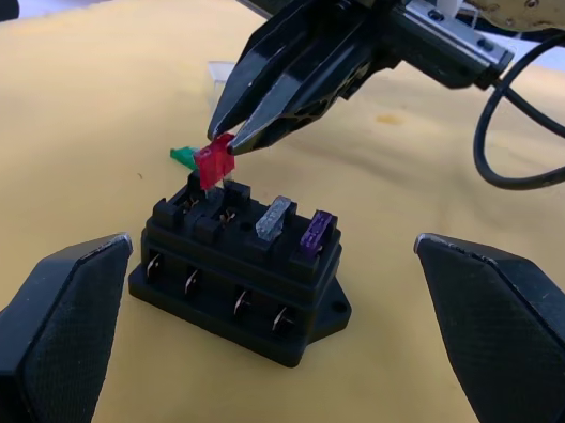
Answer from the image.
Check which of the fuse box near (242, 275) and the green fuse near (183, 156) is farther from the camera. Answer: the green fuse
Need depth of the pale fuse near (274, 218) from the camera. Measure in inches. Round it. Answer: ~5 inches
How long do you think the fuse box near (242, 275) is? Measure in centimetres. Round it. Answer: ~8 centimetres
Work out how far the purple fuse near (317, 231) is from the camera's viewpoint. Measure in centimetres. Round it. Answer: ~13 centimetres
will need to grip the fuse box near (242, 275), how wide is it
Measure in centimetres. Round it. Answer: ~5 centimetres
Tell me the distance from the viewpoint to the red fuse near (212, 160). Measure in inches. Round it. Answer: ~6 inches
